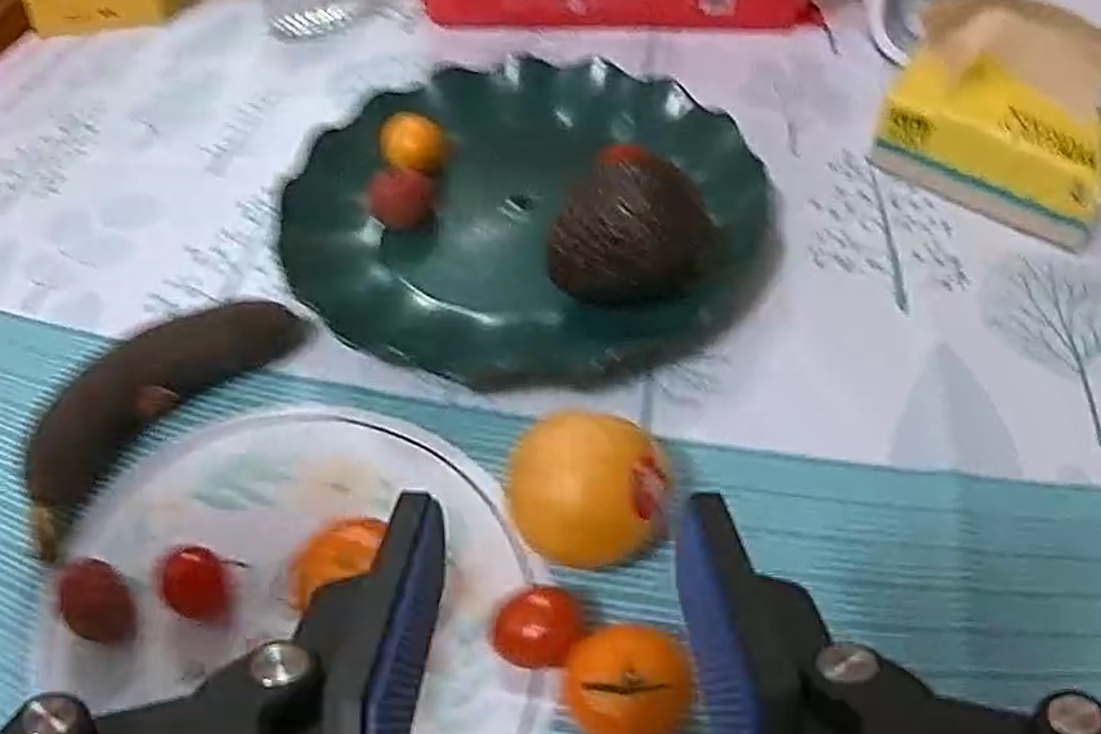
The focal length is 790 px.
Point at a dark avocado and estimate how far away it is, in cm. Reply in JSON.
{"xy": [631, 223], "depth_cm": 31.3}
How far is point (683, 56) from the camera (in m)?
0.511
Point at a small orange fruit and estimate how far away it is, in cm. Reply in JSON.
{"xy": [415, 139], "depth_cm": 40.1}
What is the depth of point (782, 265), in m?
0.368
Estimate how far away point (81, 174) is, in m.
0.448
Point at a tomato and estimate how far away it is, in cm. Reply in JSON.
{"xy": [537, 625], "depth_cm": 22.9}
